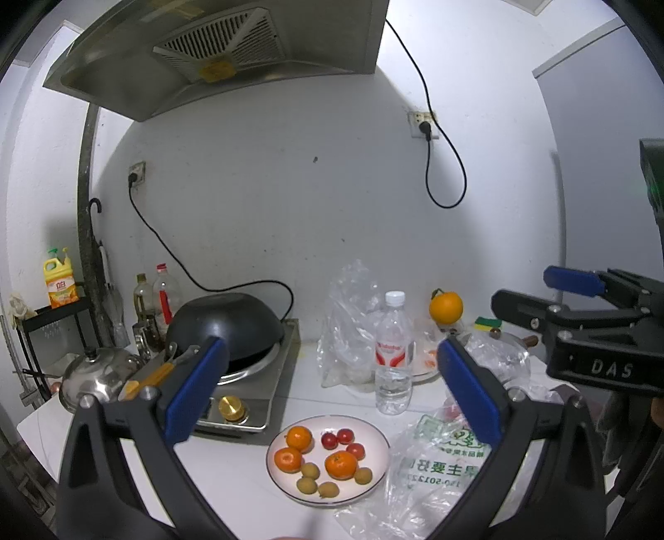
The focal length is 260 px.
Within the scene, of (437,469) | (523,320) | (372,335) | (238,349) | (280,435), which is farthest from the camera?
(238,349)

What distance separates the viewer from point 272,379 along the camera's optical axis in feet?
1.370

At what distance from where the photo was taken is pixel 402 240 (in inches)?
27.51

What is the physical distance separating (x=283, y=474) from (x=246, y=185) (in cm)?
70.7

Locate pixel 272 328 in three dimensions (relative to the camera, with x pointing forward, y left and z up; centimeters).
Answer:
(56.8, 13.3, -14.0)

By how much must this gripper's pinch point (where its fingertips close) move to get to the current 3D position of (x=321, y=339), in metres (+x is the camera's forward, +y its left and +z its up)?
(0.381, 0.016, -0.111)

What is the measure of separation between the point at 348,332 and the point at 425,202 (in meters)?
0.445

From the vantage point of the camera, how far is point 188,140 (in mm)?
675

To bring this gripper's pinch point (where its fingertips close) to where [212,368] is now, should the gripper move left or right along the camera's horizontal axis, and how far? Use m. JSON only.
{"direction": "left", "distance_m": 0.048}

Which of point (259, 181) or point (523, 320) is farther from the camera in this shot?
point (259, 181)

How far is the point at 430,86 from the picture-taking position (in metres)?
0.615

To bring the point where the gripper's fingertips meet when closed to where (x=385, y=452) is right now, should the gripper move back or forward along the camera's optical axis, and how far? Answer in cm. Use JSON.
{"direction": "forward", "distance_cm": 15.3}

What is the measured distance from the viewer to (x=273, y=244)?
71.6cm

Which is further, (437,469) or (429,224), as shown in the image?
(429,224)

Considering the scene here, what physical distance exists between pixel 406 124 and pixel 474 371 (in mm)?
753

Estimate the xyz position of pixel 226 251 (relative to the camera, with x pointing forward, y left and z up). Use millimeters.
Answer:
(725, 312, 53)

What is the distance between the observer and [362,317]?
45.1 centimetres

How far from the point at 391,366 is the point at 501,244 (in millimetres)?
596

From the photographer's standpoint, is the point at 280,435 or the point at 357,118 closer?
the point at 280,435

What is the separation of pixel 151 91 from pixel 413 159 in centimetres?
88.3

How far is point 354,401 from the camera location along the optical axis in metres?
0.455

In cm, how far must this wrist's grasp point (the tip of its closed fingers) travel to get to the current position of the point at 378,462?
28.7

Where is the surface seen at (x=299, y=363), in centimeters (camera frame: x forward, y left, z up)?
(62.3, 7.8, -24.6)

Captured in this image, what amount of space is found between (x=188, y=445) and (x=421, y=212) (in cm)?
78.7

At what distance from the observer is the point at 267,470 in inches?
9.99

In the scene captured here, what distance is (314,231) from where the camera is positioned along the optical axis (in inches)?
27.79

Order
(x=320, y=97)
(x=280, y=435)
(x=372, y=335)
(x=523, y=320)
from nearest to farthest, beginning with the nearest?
(x=523, y=320), (x=280, y=435), (x=372, y=335), (x=320, y=97)
